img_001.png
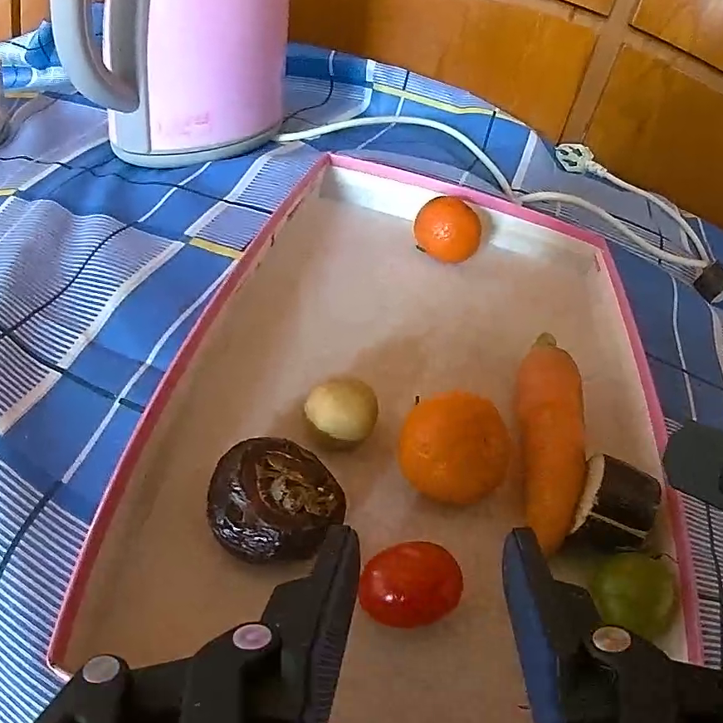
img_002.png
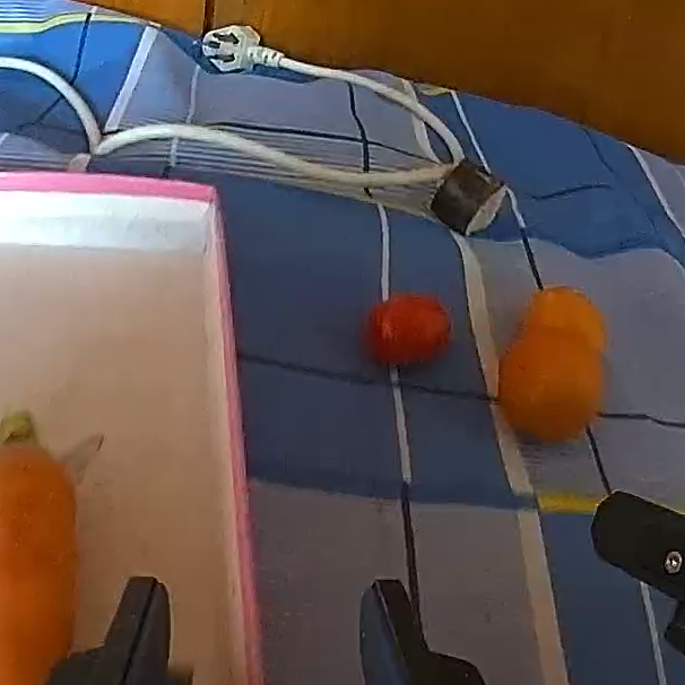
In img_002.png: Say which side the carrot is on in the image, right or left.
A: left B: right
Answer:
A
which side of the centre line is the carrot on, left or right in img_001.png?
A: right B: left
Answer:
A
